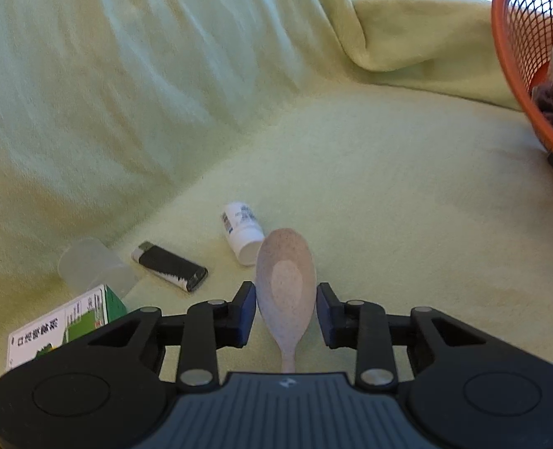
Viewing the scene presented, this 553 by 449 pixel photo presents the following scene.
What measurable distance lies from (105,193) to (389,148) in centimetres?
26.4

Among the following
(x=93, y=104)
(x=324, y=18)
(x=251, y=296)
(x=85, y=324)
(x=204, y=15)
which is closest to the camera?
(x=251, y=296)

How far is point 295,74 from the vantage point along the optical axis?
1.330ft

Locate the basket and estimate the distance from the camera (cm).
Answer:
[502,54], 16.0 cm

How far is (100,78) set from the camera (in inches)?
8.36

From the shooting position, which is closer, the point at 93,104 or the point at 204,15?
the point at 93,104

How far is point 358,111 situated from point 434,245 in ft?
0.741

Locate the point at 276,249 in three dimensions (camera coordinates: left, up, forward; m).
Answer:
(0.000, -0.012, 0.152)

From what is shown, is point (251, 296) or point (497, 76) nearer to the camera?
point (251, 296)

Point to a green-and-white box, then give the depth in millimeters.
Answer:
(68,327), 165 millimeters

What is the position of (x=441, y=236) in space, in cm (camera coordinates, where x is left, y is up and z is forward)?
(-10.5, -0.8, 17.9)

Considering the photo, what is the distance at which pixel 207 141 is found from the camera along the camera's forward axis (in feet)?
1.055

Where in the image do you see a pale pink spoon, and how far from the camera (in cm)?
[285,265], 14.8 cm

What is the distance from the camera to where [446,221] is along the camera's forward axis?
186 millimetres

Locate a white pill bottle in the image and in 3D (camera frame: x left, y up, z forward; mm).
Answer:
(242, 234), at (23, -7, 207)

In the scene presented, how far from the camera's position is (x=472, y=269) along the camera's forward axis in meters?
0.155

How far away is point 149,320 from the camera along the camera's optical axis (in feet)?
0.280

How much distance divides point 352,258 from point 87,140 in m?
0.231

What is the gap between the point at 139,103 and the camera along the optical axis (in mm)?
250

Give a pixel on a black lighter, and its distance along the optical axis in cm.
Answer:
(169, 267), 21.1 cm

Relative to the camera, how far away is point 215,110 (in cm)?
32.4

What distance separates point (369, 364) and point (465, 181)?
203 millimetres

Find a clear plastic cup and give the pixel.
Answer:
(88, 265)
